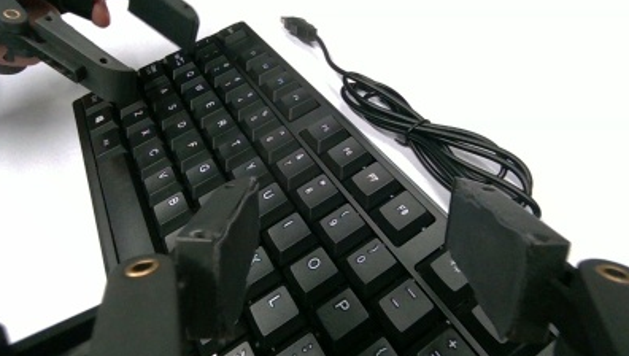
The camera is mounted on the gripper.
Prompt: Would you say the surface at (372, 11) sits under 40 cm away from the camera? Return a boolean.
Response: true

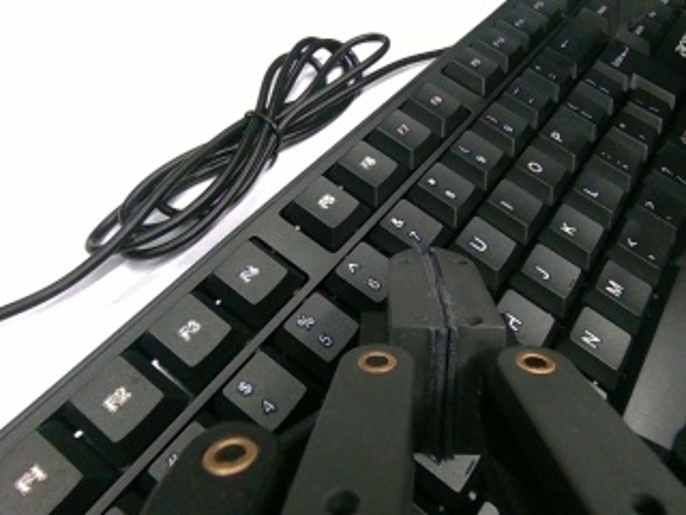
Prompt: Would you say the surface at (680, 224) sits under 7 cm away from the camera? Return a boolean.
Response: false

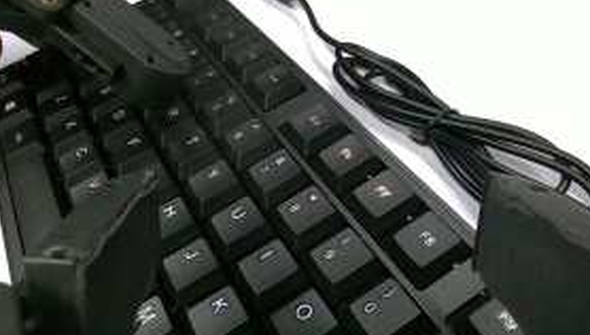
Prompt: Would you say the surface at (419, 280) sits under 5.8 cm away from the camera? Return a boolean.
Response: false

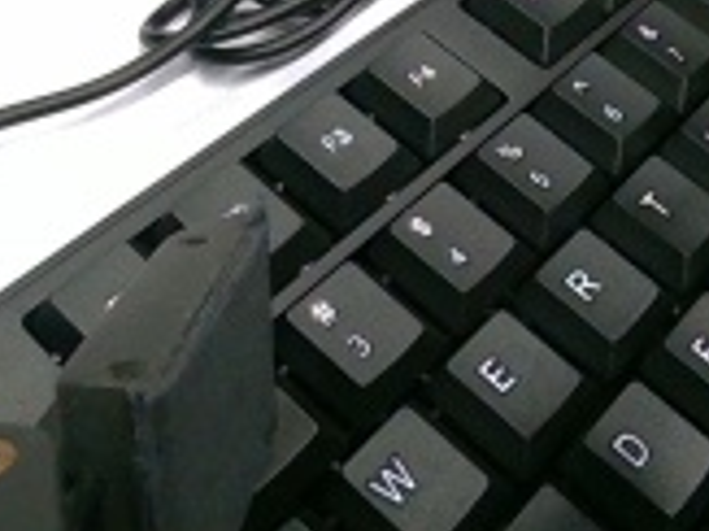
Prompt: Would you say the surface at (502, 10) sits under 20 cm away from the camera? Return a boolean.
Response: true

